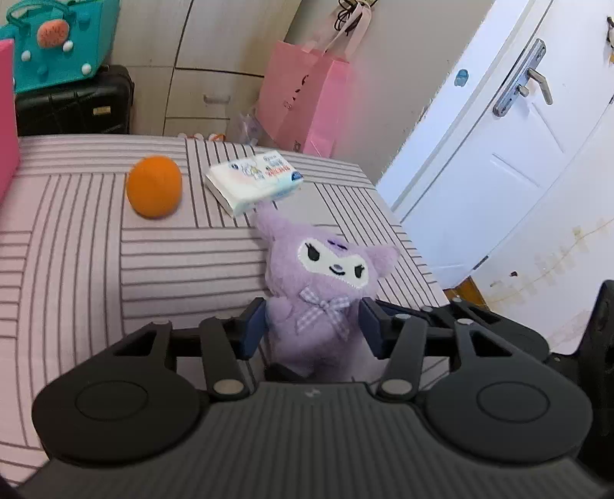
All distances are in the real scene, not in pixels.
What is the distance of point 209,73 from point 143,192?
852mm

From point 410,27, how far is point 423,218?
0.476 metres

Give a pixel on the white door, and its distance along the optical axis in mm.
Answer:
(499, 153), 597 mm

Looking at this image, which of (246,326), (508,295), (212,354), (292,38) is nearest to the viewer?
(212,354)

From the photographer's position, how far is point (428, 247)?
86.9 cm

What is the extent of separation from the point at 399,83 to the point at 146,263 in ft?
1.749

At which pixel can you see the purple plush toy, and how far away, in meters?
(322, 292), 0.153 meters

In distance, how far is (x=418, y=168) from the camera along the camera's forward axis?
555 mm

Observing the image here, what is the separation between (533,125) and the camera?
55.1 centimetres

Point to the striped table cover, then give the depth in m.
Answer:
[77, 245], 0.136 m

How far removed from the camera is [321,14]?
671 mm

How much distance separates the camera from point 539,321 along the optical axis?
97.5cm

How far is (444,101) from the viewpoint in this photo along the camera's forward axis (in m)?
0.435

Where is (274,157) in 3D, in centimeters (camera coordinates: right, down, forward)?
(-3.3, -7.3, 25.3)

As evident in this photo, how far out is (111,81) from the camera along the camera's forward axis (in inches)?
19.88

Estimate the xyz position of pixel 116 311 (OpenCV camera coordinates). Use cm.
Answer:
(-10.7, 4.1, 12.7)

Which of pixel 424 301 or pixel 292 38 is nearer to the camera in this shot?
pixel 424 301

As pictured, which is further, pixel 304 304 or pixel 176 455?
pixel 304 304

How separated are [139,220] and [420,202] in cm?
62.0

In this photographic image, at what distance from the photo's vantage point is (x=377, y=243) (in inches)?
10.59
